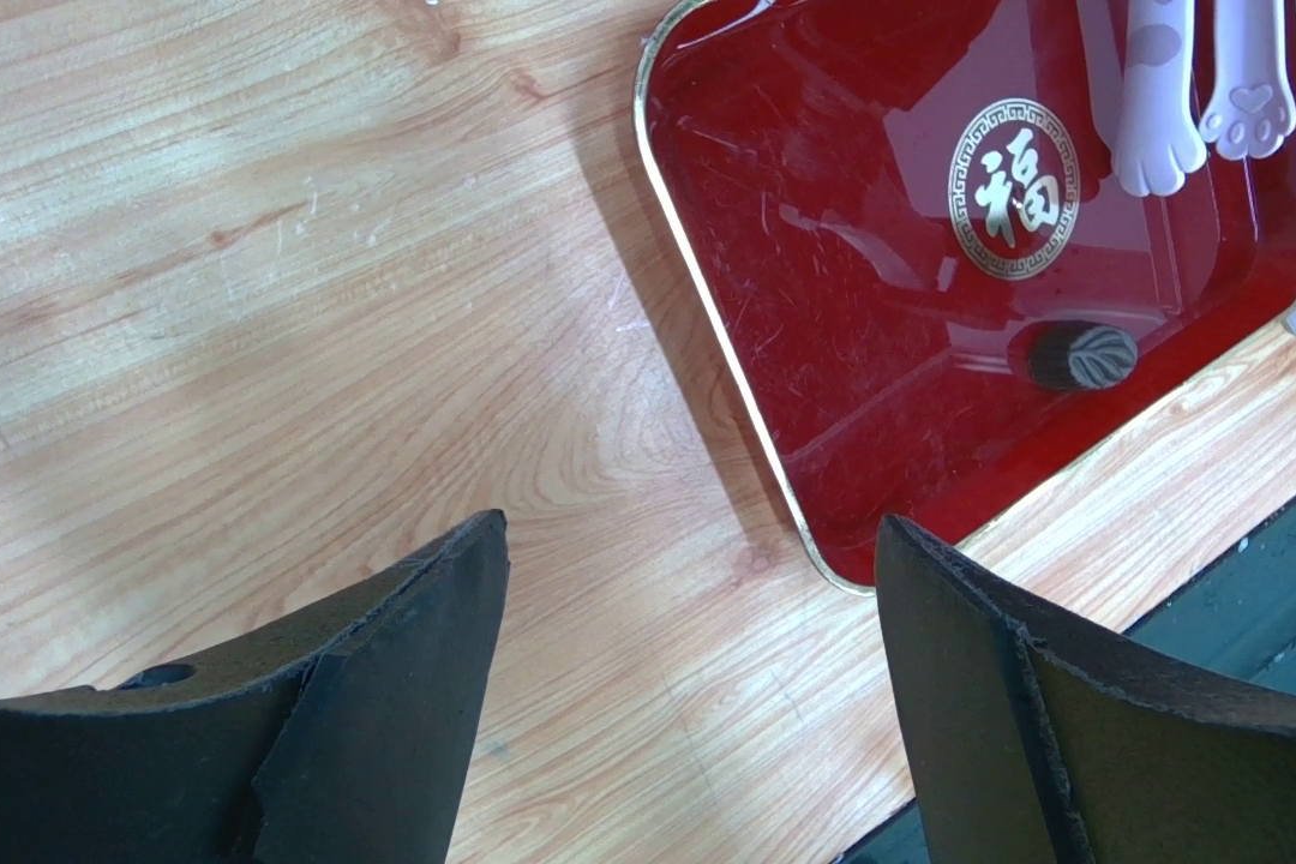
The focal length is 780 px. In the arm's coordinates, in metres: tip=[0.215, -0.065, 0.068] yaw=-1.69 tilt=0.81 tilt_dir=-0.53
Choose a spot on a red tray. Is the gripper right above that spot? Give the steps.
Red tray: pixel (813, 100)
Where the gripper would land: (598, 478)
Error right in the picture ~ 0.060 m
Error up in the picture ~ 0.101 m
Picture right, in the arm's axes = (cos(yaw), sin(yaw)) = (cos(-1.69), sin(-1.69)) = (-0.119, -0.993)
Picture up, in the arm's axes = (-sin(yaw), cos(yaw)) = (0.993, -0.119)
Move = error right * picture right + error up * picture up = 0.060 * (-0.119, -0.993) + 0.101 * (0.993, -0.119) = (0.093, -0.072) m
Target = tip + move = (0.215, -0.065) + (0.093, -0.072) = (0.308, -0.137) m
Length of the move = sqrt(0.093**2 + (-0.072)**2) = 0.118 m
Lined up (within 0.02 m)? 0.118 >= 0.02, so no
